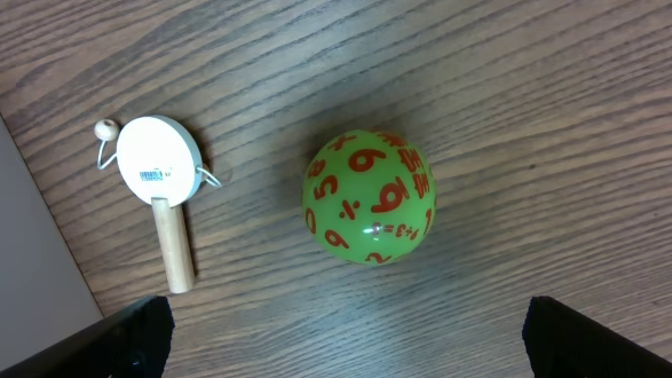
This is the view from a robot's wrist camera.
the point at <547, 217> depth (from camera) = 222 millimeters
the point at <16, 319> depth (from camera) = 185 millimeters
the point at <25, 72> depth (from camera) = 202 millimeters
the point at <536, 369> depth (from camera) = 90 millimeters
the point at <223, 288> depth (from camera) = 235 millimeters
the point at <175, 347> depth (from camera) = 246 millimeters
